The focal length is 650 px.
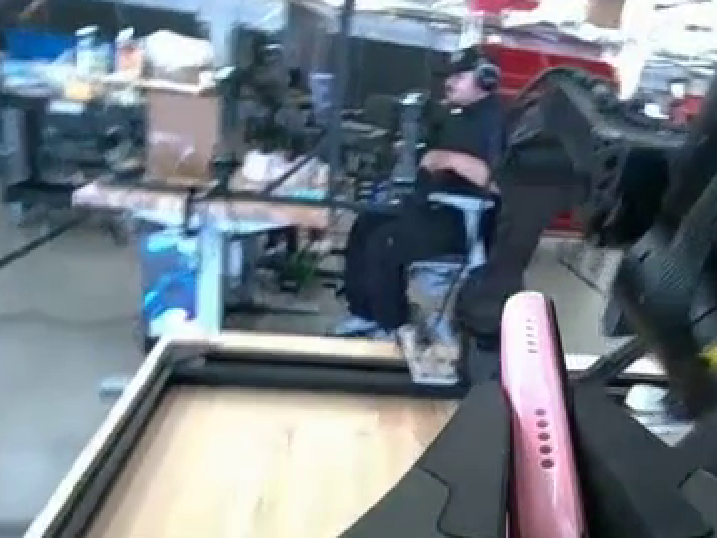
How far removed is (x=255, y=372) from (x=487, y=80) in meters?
2.09

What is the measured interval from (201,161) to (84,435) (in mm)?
935

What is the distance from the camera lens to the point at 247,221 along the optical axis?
2152mm

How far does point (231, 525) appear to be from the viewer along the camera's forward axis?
1.747 ft

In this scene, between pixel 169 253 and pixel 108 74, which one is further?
pixel 108 74

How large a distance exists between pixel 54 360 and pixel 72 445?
624mm

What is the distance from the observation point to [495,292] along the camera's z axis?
704 millimetres

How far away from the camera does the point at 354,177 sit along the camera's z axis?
270.1 centimetres

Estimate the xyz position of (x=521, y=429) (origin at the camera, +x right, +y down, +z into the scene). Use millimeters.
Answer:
(23, 22, 86)

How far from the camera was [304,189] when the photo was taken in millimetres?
2297

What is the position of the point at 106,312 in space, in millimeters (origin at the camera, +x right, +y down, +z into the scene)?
(-1085, 197, 3028)

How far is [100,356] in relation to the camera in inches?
102.20

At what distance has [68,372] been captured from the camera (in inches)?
96.50

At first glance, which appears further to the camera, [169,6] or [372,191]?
[169,6]

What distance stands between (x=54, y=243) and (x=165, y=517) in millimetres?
3810

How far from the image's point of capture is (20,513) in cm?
169.3

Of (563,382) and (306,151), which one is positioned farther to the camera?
(306,151)

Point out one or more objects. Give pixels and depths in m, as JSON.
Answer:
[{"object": "pink phone", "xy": [537, 467], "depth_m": 0.080}]
